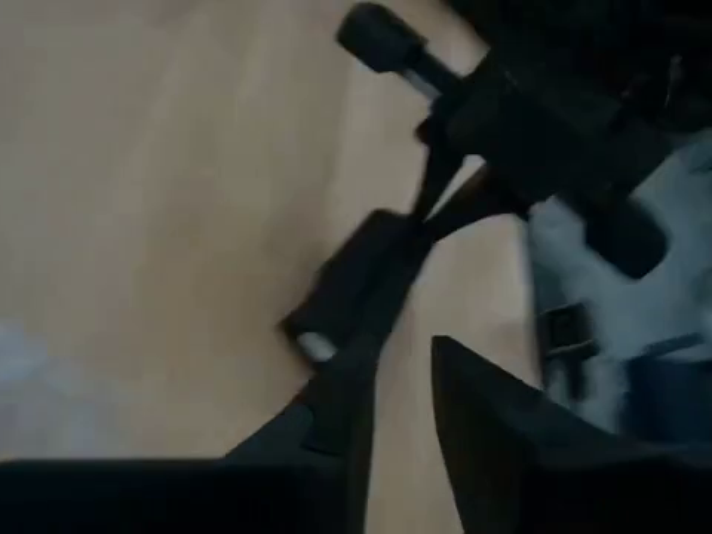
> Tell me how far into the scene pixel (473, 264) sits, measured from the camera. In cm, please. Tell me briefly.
The distance from the camera to pixel (473, 264) is 44.6cm.
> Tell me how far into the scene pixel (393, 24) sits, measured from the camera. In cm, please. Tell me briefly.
The distance from the camera to pixel (393, 24) is 22.6cm.
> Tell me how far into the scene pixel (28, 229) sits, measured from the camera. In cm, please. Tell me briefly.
The distance from the camera to pixel (28, 229) is 21.4cm.
